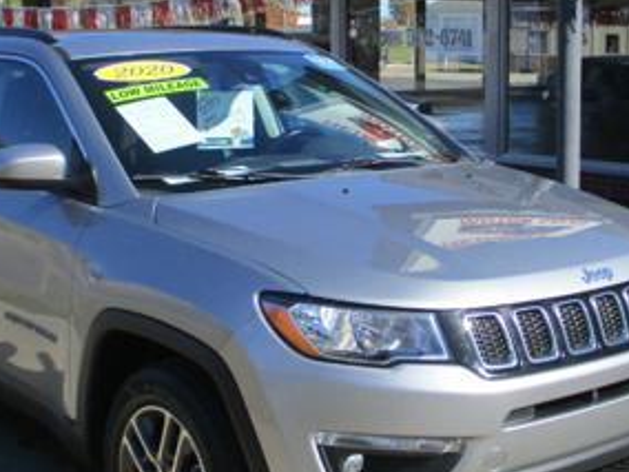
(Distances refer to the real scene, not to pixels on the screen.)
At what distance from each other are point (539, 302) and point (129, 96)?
1713 millimetres

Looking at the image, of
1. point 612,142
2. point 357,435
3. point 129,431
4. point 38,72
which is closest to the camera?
point 357,435

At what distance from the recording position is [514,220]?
3.46 metres

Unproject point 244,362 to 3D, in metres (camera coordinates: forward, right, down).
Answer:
(2.95, -0.18, 0.33)

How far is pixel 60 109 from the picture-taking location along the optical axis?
3.95 metres

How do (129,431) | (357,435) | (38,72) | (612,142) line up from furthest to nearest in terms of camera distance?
(612,142) → (38,72) → (129,431) → (357,435)

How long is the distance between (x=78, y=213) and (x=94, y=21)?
12558 millimetres

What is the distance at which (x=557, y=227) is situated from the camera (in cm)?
343

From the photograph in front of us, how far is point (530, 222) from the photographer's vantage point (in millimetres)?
3447

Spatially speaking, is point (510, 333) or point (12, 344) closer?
point (510, 333)

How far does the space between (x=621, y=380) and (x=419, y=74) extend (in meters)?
10.2

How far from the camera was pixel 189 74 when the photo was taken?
162 inches

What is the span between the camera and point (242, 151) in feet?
12.9

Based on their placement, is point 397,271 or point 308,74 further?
point 308,74

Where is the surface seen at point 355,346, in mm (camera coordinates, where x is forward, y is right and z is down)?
(2885, 106, 284)

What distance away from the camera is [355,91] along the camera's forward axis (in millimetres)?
4608

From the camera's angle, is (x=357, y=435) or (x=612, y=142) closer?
(x=357, y=435)

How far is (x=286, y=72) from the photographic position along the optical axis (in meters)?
4.42

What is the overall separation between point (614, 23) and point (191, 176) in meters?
8.47

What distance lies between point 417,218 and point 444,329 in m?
0.59

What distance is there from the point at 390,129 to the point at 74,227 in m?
1.42

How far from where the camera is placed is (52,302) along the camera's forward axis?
374 centimetres

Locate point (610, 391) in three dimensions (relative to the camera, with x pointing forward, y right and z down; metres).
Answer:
(3.13, 0.83, 0.43)
